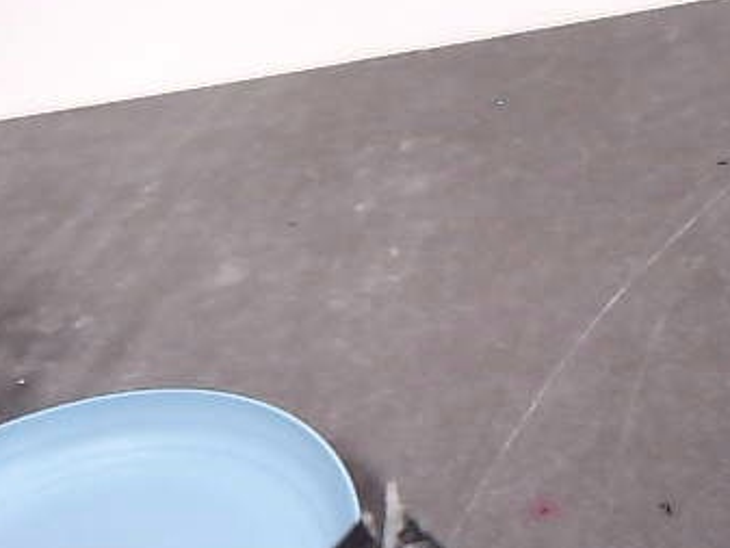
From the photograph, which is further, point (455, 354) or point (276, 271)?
point (276, 271)

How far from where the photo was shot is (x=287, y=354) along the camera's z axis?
42.1 cm

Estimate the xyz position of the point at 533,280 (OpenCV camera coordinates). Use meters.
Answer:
(0.075, 0.003, 0.430)

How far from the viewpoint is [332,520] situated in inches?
11.73

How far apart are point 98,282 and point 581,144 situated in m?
0.274

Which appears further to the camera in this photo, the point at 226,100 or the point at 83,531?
the point at 226,100

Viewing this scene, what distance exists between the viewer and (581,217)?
0.472 m

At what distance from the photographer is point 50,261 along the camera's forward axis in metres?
0.563

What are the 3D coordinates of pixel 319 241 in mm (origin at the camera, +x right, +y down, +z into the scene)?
(-24, -17, 510)

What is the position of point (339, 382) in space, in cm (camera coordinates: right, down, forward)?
(-1.1, 4.4, 39.2)

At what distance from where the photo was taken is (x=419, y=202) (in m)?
0.527

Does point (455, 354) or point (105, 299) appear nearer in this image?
point (455, 354)

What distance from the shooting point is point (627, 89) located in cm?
60.2

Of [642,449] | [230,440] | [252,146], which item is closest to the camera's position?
[642,449]

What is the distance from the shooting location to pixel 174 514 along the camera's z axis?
13.10 inches

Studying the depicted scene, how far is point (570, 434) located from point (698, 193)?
0.603ft

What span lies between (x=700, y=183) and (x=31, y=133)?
1.759 ft

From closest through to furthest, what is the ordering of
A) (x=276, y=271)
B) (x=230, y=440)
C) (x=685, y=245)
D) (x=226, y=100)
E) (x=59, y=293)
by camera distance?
(x=230, y=440) < (x=685, y=245) < (x=276, y=271) < (x=59, y=293) < (x=226, y=100)

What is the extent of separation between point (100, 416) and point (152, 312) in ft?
0.388

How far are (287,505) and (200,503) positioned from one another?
3.4 cm

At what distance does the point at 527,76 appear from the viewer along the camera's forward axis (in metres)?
0.661

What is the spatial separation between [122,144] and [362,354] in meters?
0.381

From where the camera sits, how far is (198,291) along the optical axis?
49.1cm
